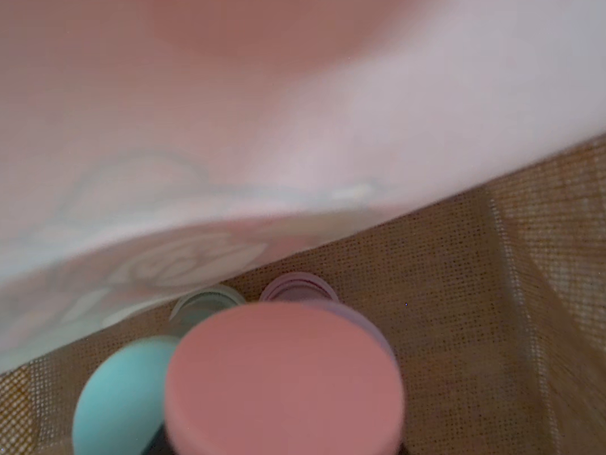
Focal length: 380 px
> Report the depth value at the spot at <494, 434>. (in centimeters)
~19.6cm.
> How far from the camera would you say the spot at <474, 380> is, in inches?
~7.7in.
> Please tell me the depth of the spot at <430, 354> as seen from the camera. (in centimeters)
~19.5cm.
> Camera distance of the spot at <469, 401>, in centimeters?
~19.7cm.
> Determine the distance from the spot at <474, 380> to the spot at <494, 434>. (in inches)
~1.0in.
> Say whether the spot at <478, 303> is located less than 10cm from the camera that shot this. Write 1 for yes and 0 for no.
0
